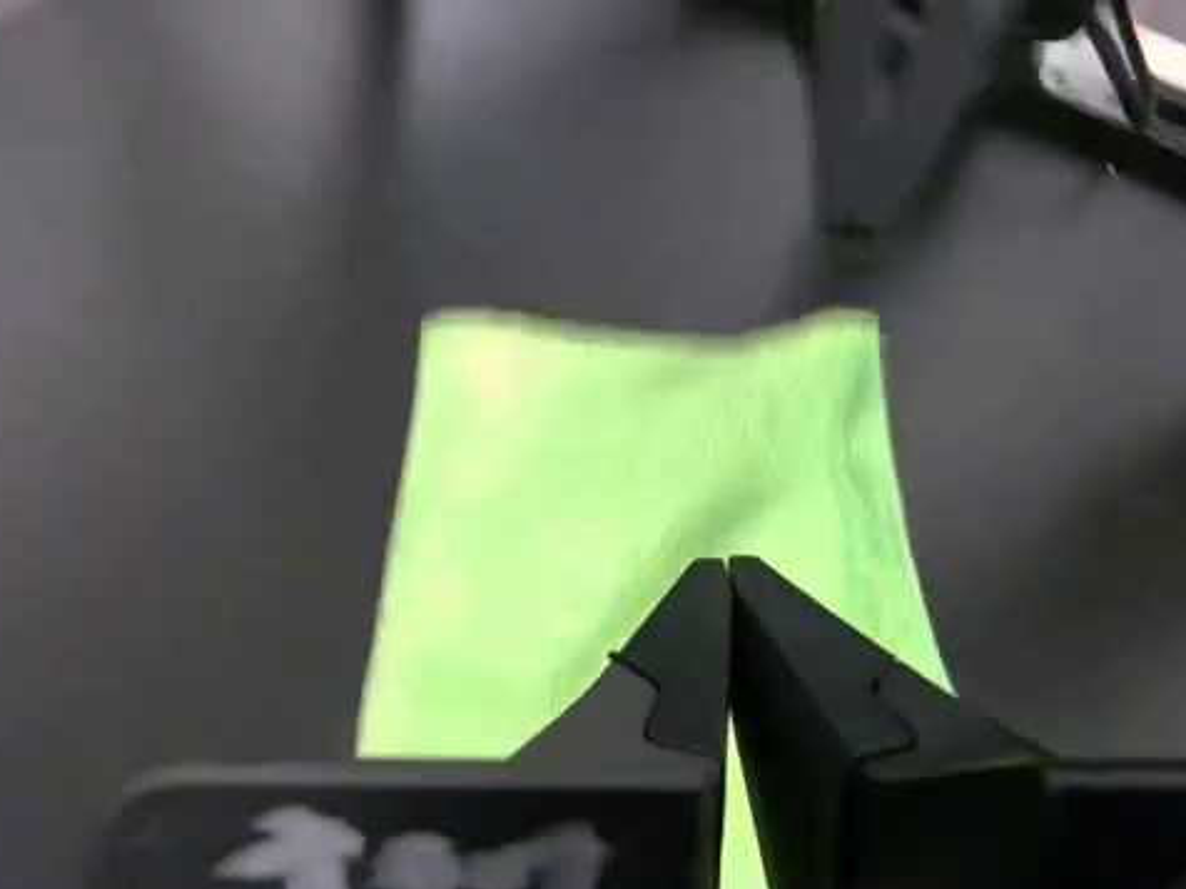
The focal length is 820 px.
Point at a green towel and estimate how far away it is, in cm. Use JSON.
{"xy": [626, 451], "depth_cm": 25.3}
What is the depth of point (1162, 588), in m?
0.27
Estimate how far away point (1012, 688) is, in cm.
23.9
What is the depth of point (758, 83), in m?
0.38
